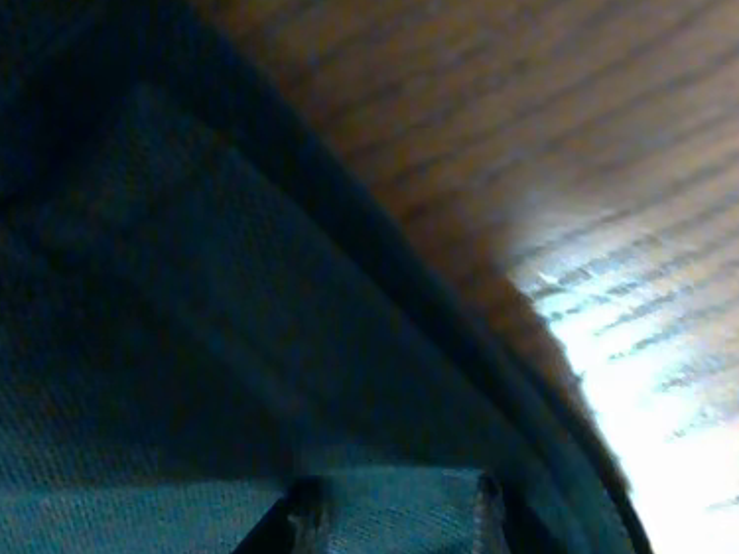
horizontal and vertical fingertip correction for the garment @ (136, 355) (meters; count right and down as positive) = [-0.035, -0.028]
